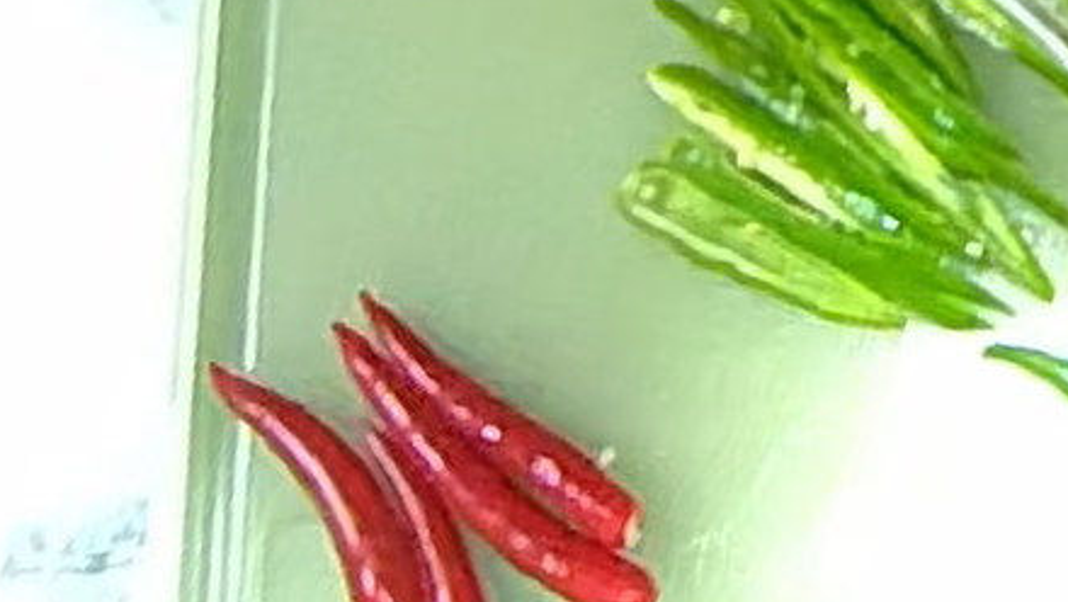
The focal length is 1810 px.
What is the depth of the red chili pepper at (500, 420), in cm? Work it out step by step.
Edges: (362, 314), (637, 536)
Actual span: about 6.6 cm
Span in pixels = sqrt((637 - 362)^2 + (536 - 314)^2) = 353 px
Distance from the camera = focal length * actual span / span in pixels = 1810 * 6.6 / 353 = 33.8 cm
